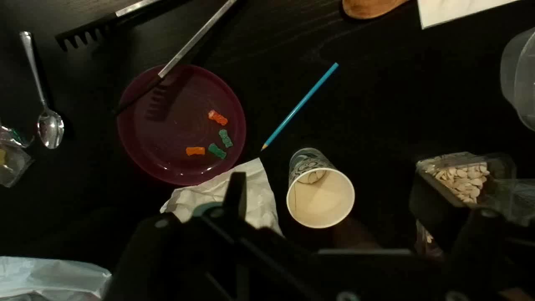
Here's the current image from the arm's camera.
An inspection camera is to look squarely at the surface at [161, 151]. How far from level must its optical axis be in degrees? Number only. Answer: 89
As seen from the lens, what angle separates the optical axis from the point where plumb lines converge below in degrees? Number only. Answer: 20
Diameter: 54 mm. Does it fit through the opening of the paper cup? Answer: Yes.
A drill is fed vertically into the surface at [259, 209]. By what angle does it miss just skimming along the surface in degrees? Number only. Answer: 69
